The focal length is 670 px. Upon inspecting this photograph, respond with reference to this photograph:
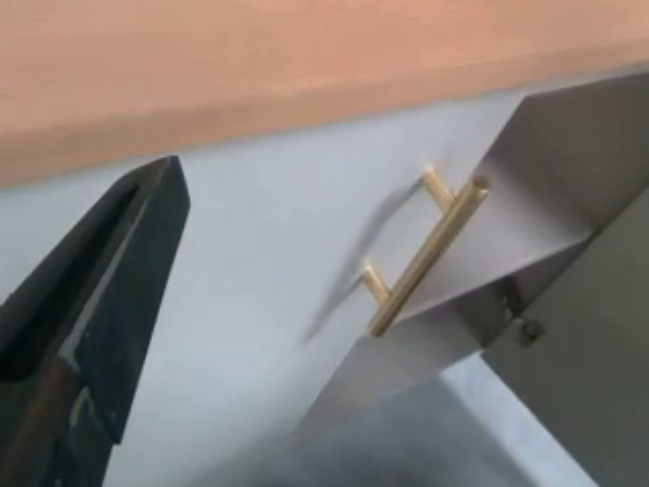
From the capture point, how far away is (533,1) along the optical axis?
25.1 centimetres

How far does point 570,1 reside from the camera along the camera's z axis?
0.862ft

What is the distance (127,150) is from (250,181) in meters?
0.065

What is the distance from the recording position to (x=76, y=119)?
0.147 meters

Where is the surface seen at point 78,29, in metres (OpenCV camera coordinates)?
(-0.057, -0.050, 0.160)

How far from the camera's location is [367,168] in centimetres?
24.9

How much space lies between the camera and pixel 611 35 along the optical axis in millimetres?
261

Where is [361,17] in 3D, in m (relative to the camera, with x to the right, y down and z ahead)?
(0.012, -0.070, 0.204)

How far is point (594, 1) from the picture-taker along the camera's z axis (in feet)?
0.891

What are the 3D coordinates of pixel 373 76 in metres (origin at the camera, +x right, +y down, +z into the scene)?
(0.015, -0.048, 0.191)

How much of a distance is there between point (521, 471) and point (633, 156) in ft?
1.890

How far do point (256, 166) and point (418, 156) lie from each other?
8.1cm

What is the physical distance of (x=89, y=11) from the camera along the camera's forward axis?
0.164 meters

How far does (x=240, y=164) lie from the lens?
205 mm

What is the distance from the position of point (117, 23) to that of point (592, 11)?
19.6 cm

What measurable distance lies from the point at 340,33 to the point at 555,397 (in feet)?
2.733

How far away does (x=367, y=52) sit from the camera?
19.6 cm
